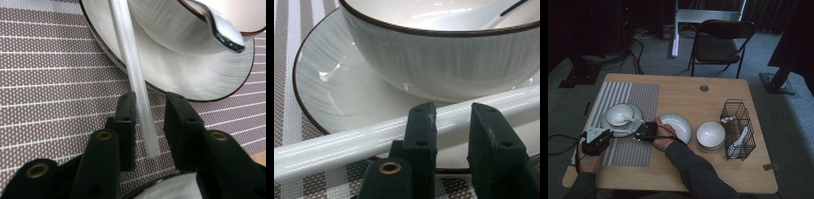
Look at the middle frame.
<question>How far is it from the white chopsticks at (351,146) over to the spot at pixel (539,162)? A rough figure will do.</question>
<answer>Approximately 7 cm</answer>
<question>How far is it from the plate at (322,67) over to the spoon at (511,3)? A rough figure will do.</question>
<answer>Approximately 12 cm</answer>
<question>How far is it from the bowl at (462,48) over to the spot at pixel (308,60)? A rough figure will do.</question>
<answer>Approximately 11 cm</answer>
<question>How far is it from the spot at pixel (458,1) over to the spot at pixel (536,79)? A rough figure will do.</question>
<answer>Approximately 7 cm</answer>
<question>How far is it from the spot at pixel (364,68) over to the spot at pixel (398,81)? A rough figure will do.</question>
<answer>Approximately 7 cm</answer>
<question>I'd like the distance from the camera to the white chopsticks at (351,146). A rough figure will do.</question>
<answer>Approximately 10 cm</answer>
